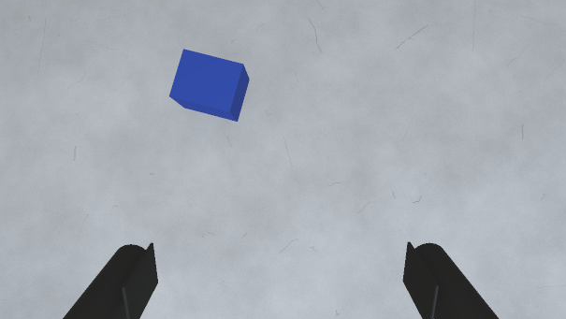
range to the block located at x=210, y=85:
213 mm.
the surface at x=178, y=250 depth (from camera):
233 mm.
lens-to-surface at x=486, y=198 distance:
230 mm.
the surface at x=208, y=317 depth value:
229 mm.
straight-line distance the block located at x=210, y=85 to the surface at x=546, y=43:
227 mm.
